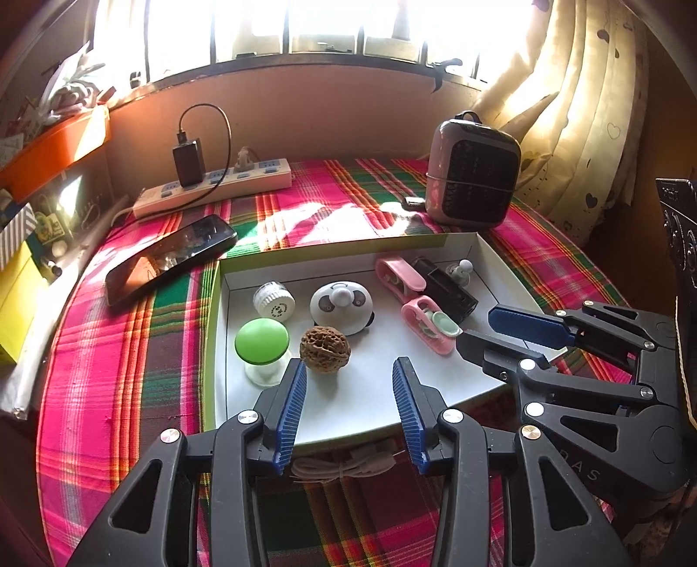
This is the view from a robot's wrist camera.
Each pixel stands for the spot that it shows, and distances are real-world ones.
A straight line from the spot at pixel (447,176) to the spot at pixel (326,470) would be 29.5 centimeters long.
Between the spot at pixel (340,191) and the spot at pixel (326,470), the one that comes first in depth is the spot at pixel (326,470).
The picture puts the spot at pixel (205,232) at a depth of 26.3 centimeters.
